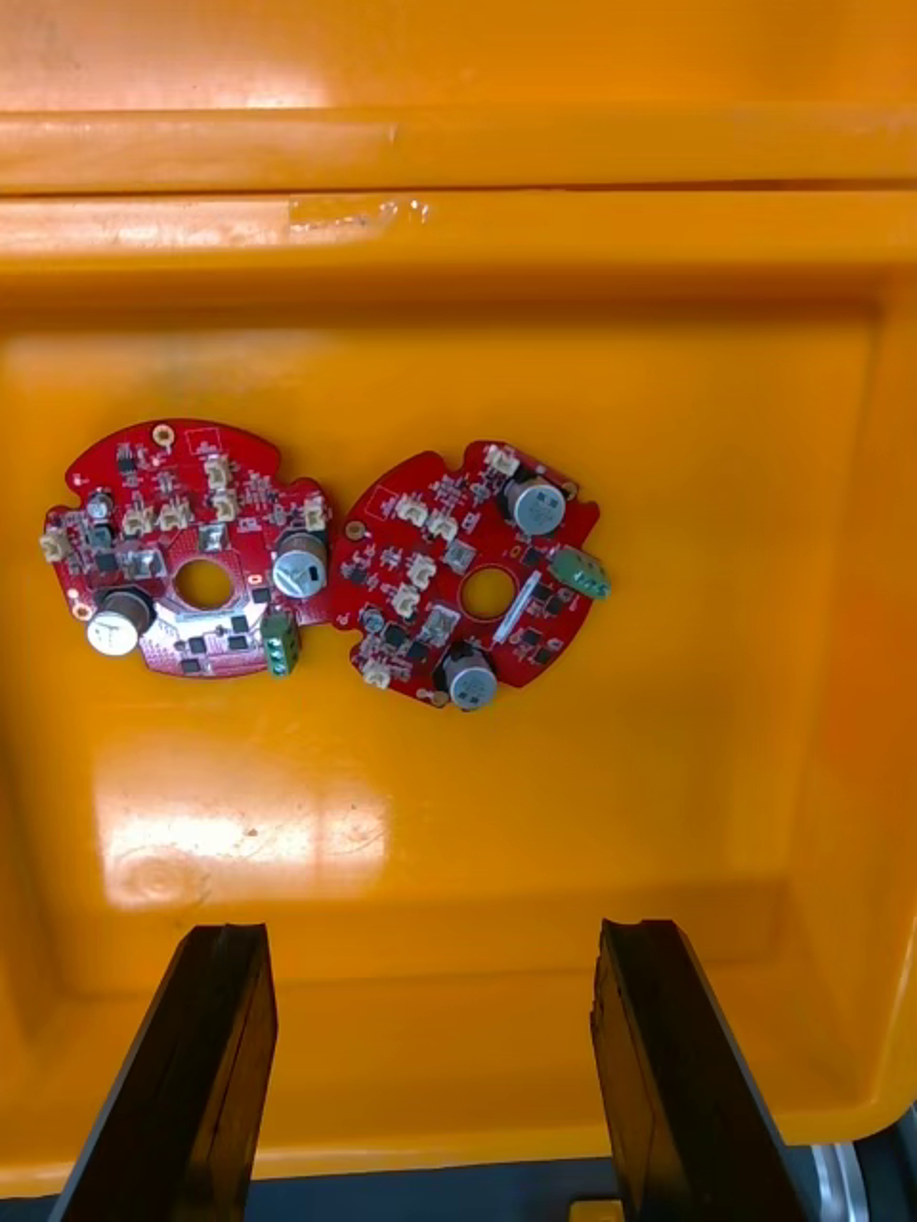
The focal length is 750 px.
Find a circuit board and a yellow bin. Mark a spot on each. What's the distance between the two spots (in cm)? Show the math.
Circuit board: at (142, 506), depth ≈ 23.0 cm
Yellow bin: at (725, 316), depth ≈ 23.2 cm
Gap across the image ≈ 19.0 cm
Depth gap = 23.2 - 23.0 = 0.2 cm
Distance = √(gap across the image² + depth gap²) = √(19.0² + 0.2²) = 19.0 cm
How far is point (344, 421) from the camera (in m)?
0.237
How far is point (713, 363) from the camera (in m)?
0.237
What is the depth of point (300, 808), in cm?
28.5
